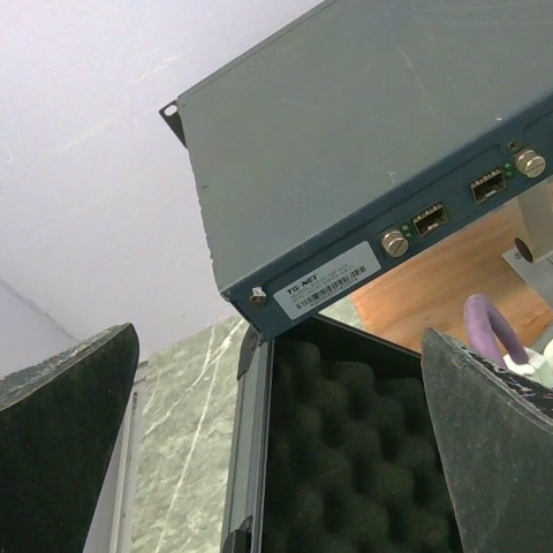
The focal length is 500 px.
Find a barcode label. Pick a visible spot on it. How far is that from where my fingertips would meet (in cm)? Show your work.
Where the fingertips would meet: pixel (276, 338), depth: about 14.9 cm
Barcode label: pixel (354, 265), depth: about 23.2 cm
Forward = object depth - fingertip depth = 23.2 - 14.9 = 8.3 cm
Right of the fingertips: about 3.3 cm
Down from the fingertips: about -2.4 cm
Total distance = sqrt(forward^2 + right^2 + down^2) = sqrt(8.3^2 + 3.3^2 + (-2.4)^2) = 9.2 cm
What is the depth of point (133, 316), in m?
0.69
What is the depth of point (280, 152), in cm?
27.7
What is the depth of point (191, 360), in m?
0.69
